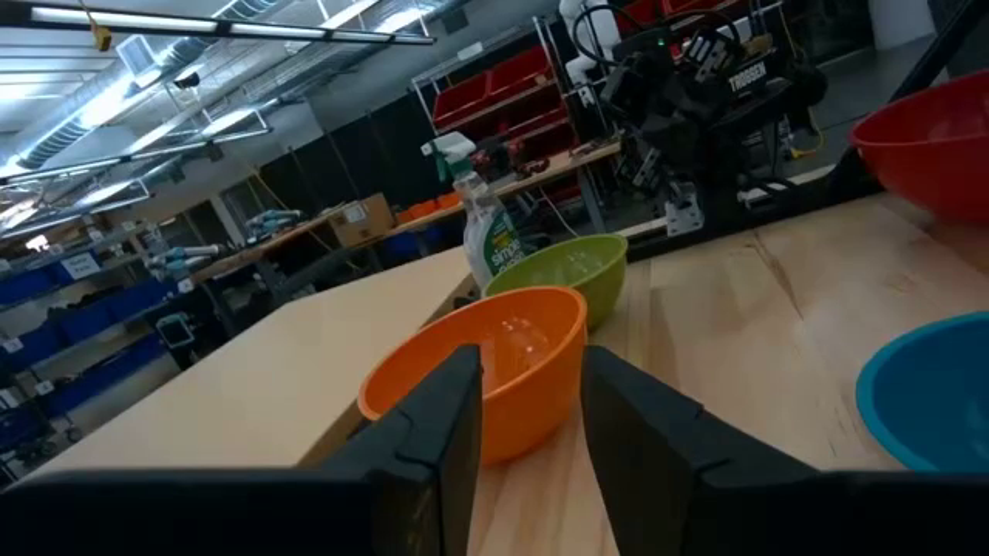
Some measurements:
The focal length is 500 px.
Along the approach axis only, how far from the fingertips to the blue bowl located at x=921, y=388?
A. 7.0 centimeters
B. 14.4 centimeters
C. 29.5 centimeters
D. 60.4 centimeters
=> B
need to line the fingers up with the blue bowl located at x=921, y=388, which way, left or right?
A. left
B. right
=> B
With 50 centimeters more along my pointing direction, would I still be short of the orange bowl located at x=527, y=323?
A. No
B. Yes
=> A
